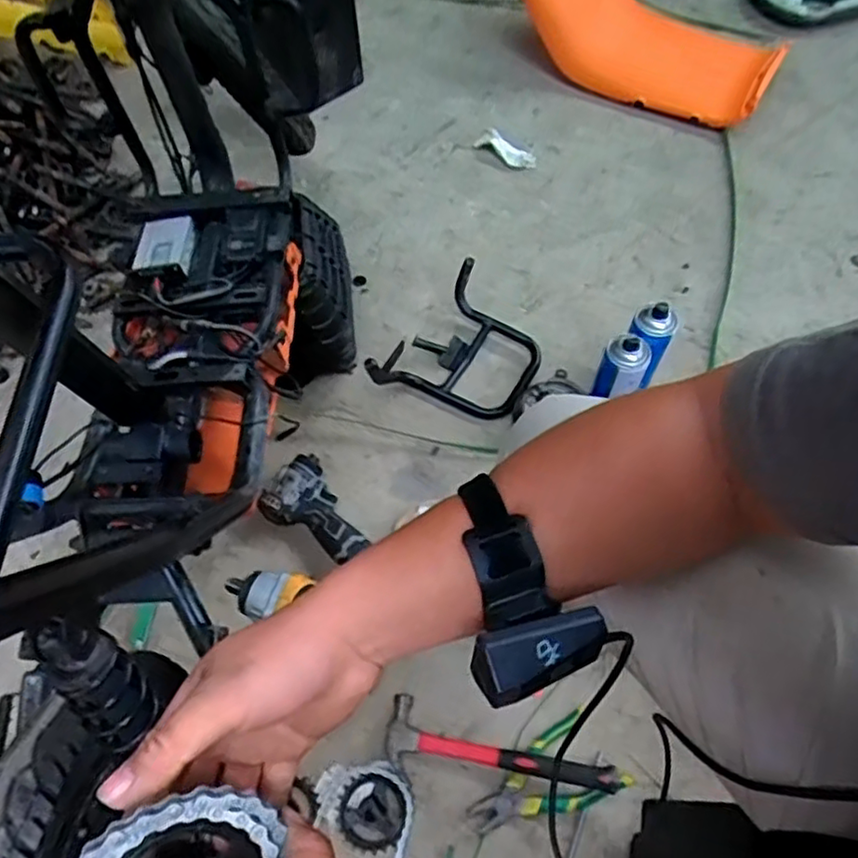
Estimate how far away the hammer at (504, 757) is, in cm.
77.2
